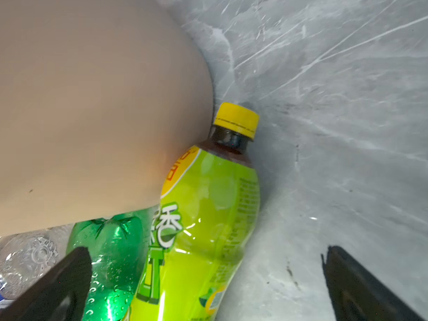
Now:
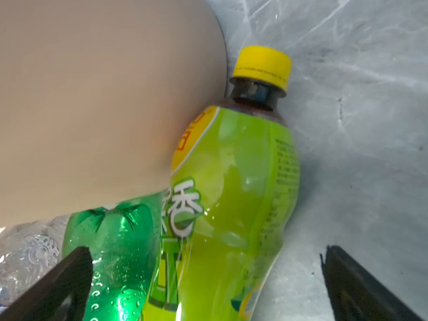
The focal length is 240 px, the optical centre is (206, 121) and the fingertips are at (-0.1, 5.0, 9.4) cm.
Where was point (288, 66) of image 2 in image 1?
[255, 121]
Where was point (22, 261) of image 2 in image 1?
[26, 259]
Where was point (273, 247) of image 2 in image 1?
[233, 259]
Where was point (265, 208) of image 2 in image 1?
[227, 230]
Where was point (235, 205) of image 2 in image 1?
[206, 226]
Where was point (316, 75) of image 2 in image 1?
[281, 123]
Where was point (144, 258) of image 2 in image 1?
[133, 263]
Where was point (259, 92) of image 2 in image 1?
[232, 140]
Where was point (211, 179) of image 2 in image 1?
[190, 205]
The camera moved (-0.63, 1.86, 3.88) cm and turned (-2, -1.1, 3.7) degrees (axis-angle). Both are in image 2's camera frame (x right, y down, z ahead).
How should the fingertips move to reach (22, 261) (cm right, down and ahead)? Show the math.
In image 1: (26, 259)
Lens distortion: small
Corrected for the turn = (26, 259) rotated by (2, 1.1, -3.7) degrees = (45, 257)
Parallax in x = 45 - 22 = 23 px
Pixels from centre = 45 - 206 = -161 px
Depth = (focal length * move right - pixels from centre * move ahead) / parallax = (240 * (-0.63) - (-161) * 3.88) / 23 = (-151.2 - (-624.68)) / 23 = 473.48 / 23 = 20.6 cm
Right of the camera ≈ -15.8 cm
Down from the camera ≈ 11.2 cm
From the fingertips = (right, down, depth) - fingertips = (-15.8, 11.2, 20.6) - (-0.1, 5.0, 9.4) = (-15.7, 6.2, 11.2) cm
Would closing now pinch that exact spot? no
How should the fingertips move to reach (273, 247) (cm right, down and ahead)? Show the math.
In image 1: (233, 259)
Lens distortion: small
Corrected for the turn = (233, 259) rotated by (2, 1.1, -3.7) degrees = (246, 246)
Parallax in x = 246 - 273 = -27 px
Pixels from centre = 246 - 206 = 40 px
Depth = (focal length * move right - pixels from centre * move ahead) / parallax = (240 * (-0.63) - 40 * 3.88) / (-27) = (-151.2 - 155.2) / (-27) = -306.4 / (-27) = 11.3 cm
Right of the camera ≈ 3.1 cm
Down from the camera ≈ 5.5 cm
From the fingertips = (right, down, depth) - fingertips = (3.1, 5.5, 11.3) - (-0.1, 5.0, 9.4) = (3.2, 0.5, 1.9) cm
Would closing now pinch that exact spot? maybe
